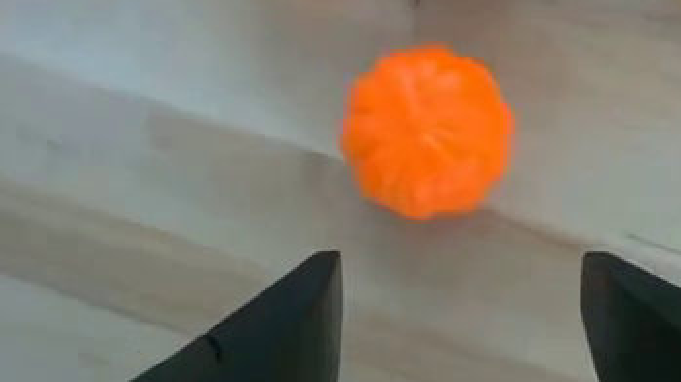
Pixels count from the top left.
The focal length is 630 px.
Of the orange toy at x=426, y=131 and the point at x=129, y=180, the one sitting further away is the point at x=129, y=180.
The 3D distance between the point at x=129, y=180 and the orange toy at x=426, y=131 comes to 120 mm.
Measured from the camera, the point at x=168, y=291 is 239 mm away.
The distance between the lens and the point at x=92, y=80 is 244 mm.
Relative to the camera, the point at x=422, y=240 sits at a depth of 214 mm.
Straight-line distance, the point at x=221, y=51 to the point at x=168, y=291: 88 mm.
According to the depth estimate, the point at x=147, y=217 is 240 mm from the camera.
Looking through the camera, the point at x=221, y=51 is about 230 mm away.
